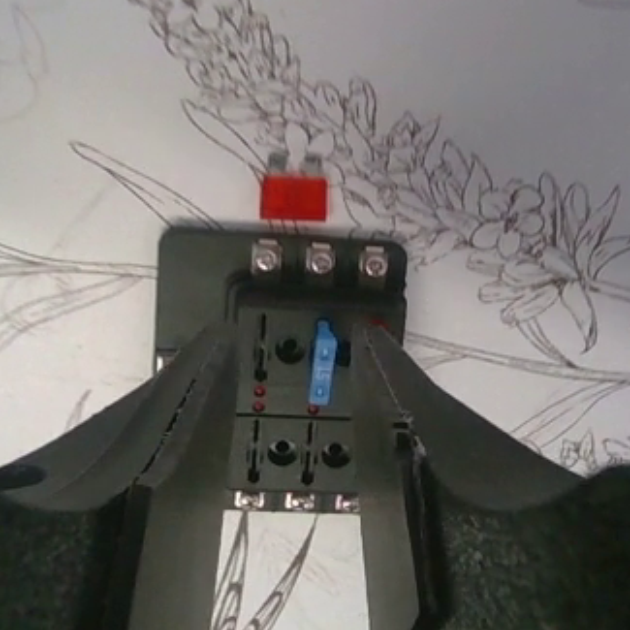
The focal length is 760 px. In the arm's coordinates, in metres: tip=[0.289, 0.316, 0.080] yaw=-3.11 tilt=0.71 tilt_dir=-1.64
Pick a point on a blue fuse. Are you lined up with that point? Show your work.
Blue fuse: at (326, 344)
Where the gripper would land if lowered vertically: (266, 278)
Error right in the image ≈ 0.016 m
Error up in the image ≈ -0.015 m
Image right, in the arm's axes = (cos(yaw), sin(yaw)) = (cos(-3.11), sin(-3.11)) = (-1.000, -0.032)
Image up, in the arm's axes = (-sin(yaw), cos(yaw)) = (0.032, -1.000)
Move = error right * image right + error up * image up = 0.016 * (-1.000, -0.032) + (-0.015) * (0.032, -1.000) = (-0.016, 0.014) m
New position = tip + move = (0.289, 0.316) + (-0.016, 0.014) = (0.273, 0.330) m
Length of the move = sqrt((-0.016)^2 + 0.014^2) = 0.021 m
Lined up (within 0.02 m)? 0.021 >= 0.02, so no
